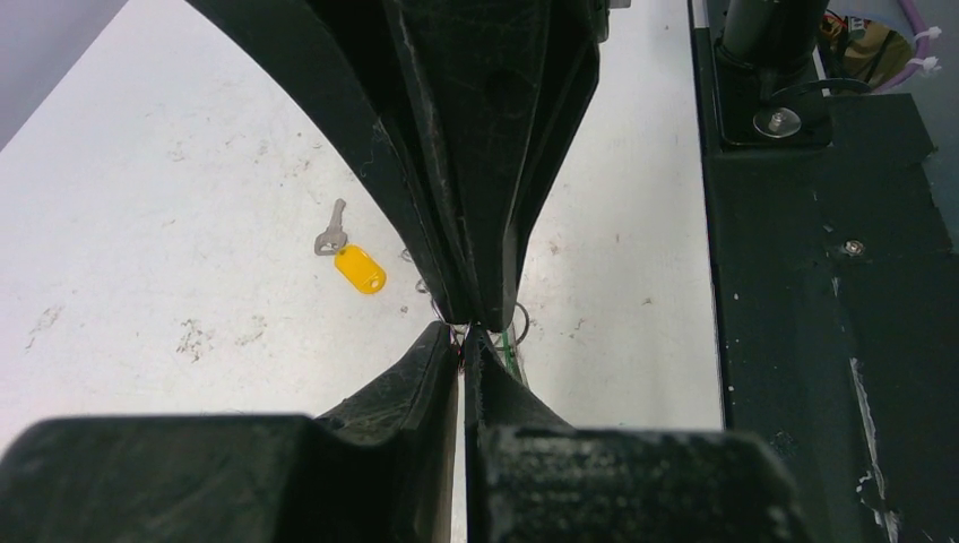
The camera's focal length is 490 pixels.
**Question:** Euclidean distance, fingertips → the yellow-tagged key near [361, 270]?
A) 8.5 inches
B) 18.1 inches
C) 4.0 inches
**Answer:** A)

